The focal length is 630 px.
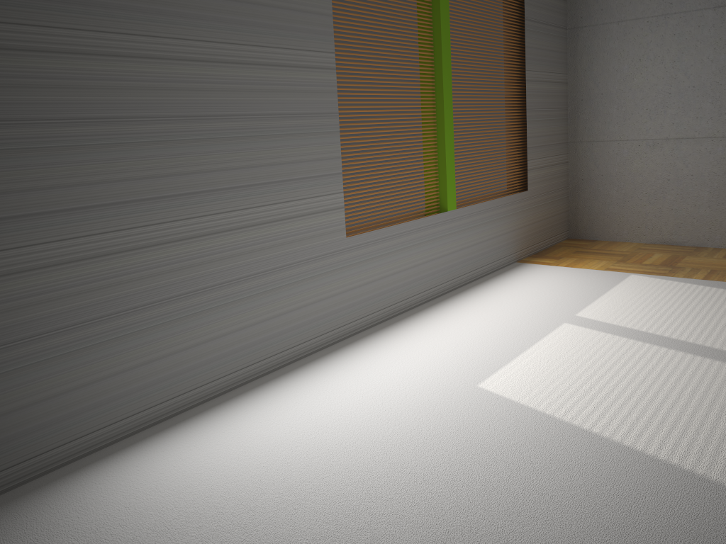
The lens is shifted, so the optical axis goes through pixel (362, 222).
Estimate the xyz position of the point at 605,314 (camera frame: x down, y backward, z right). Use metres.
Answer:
(0.64, -4.32, 1.67)

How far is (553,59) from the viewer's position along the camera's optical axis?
655 cm

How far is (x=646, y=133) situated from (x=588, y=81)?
0.83 m

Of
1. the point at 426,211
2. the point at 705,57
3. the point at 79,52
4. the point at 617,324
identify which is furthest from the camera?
the point at 705,57

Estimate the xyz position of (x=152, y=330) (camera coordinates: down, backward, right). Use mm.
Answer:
(516, -2976, -1002)

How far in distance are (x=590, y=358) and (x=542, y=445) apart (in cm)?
107

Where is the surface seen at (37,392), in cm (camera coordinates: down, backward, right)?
(70, -257, -133)

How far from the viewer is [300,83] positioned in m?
3.67

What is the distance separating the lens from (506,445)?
264 centimetres

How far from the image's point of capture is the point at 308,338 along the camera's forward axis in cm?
383

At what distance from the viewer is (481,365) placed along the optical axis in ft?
11.6

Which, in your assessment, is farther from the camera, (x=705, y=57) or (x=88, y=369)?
(x=705, y=57)

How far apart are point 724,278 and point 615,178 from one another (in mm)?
1916

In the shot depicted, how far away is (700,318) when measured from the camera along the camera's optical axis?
4120 mm

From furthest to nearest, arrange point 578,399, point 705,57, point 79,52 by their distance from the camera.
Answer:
point 705,57 → point 578,399 → point 79,52

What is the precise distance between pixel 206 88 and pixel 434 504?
7.16 ft

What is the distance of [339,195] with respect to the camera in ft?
13.1

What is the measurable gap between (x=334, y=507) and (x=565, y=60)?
580 cm

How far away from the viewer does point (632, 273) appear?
5.41 meters

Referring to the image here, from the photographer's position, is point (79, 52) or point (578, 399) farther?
point (578, 399)

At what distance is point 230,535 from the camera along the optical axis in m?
2.14

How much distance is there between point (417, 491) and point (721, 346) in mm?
2277
